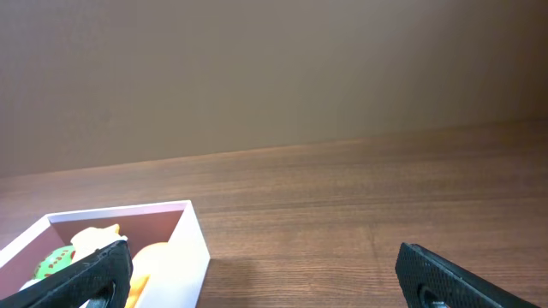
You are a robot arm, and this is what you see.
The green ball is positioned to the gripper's left.
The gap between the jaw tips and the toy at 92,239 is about 27 cm.
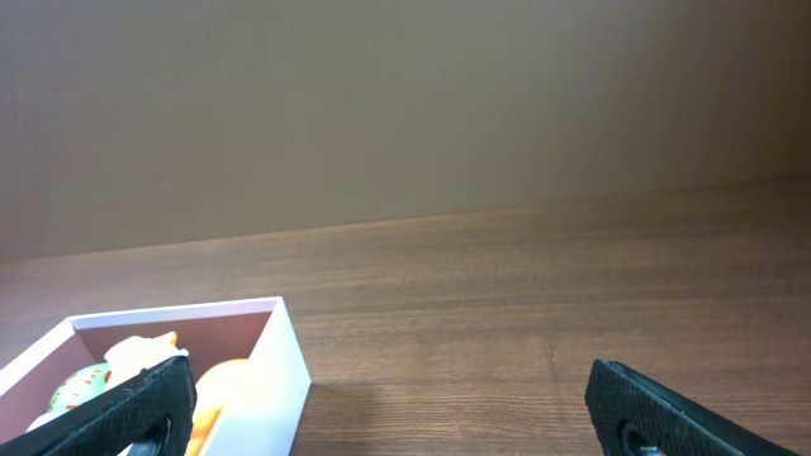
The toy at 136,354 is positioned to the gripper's left.
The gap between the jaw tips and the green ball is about 32 cm.
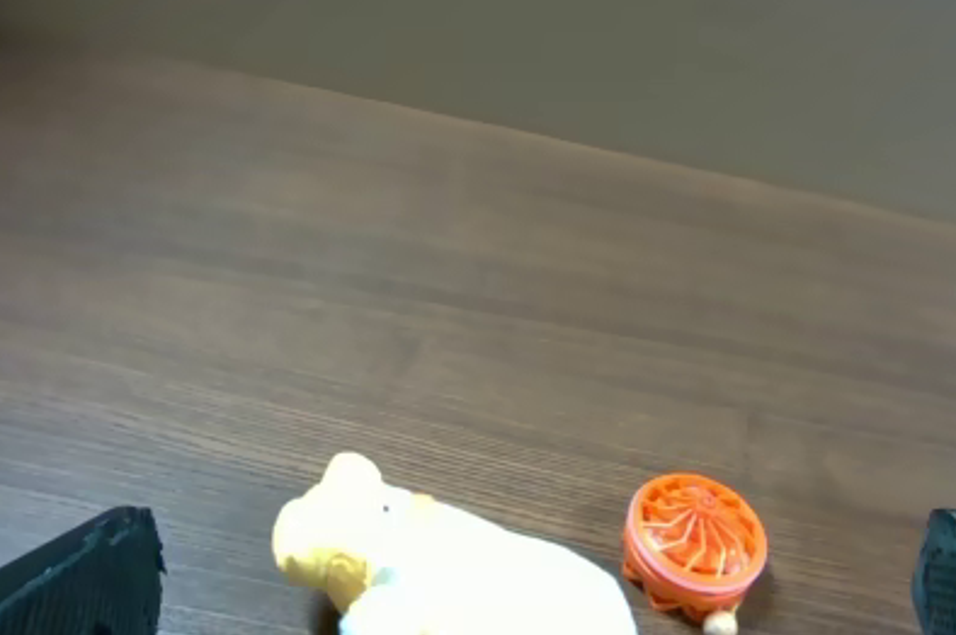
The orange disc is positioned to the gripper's right.
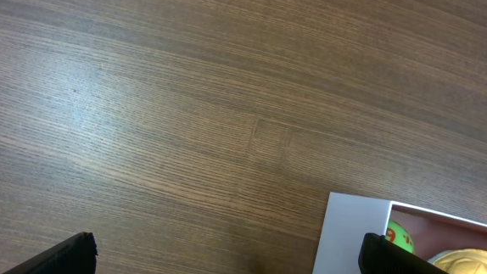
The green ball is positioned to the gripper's right.
